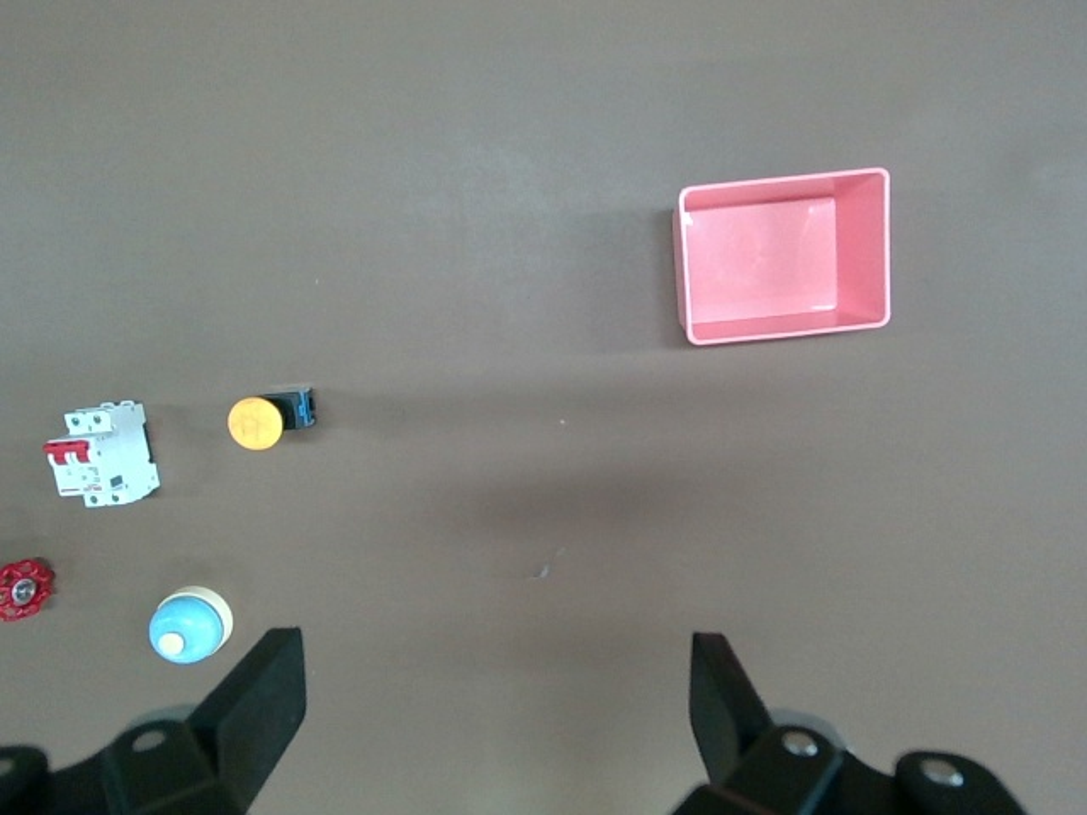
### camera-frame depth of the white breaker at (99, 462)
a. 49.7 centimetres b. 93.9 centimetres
a. 49.7 centimetres

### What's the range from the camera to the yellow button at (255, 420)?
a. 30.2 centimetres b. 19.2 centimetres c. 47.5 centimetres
c. 47.5 centimetres

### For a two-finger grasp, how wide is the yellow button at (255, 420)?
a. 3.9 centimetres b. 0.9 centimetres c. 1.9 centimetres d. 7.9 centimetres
a. 3.9 centimetres

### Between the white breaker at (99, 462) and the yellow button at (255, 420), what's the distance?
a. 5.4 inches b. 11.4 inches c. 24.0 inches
a. 5.4 inches

